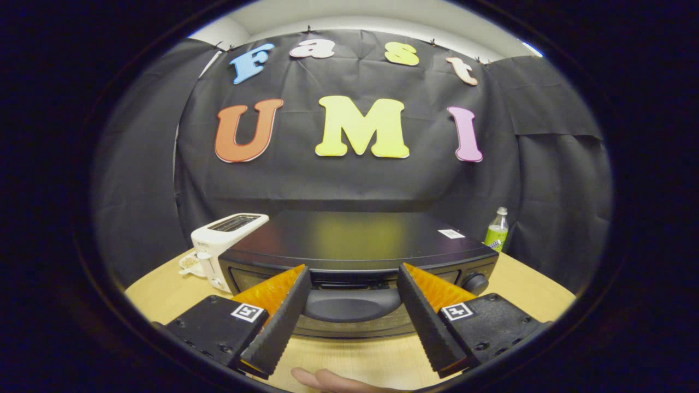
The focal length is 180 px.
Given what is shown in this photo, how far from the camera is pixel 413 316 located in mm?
87

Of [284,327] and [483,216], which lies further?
[483,216]

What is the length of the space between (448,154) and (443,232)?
57.3cm

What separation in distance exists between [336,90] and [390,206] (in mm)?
608

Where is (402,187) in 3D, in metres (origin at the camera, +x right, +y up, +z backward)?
(0.177, 0.068, -0.637)

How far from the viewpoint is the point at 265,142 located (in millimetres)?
590

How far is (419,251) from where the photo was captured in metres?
0.181

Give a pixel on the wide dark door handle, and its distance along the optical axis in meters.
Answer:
(352, 304), 0.114 meters

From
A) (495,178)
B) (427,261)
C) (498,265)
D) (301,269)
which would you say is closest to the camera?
(301,269)

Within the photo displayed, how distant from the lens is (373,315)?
10.9 centimetres

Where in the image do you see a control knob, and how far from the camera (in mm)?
(477, 284), 147 mm

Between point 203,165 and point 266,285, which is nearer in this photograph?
point 266,285

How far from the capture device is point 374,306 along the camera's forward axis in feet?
0.372

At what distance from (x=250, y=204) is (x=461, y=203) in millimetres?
855

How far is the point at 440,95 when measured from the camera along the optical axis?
662 mm

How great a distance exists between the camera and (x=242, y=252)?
16.2 centimetres

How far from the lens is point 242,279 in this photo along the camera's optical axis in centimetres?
14.8

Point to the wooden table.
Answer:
(524, 284)

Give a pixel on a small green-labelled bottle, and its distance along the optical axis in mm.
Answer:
(496,229), 344 mm

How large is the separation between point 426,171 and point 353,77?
60.0 centimetres

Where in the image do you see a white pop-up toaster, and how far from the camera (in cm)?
[221,243], 24.2 cm

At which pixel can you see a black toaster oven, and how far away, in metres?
(355,240), 0.212 metres

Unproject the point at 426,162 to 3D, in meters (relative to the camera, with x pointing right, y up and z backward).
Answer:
(0.284, 0.186, -0.647)
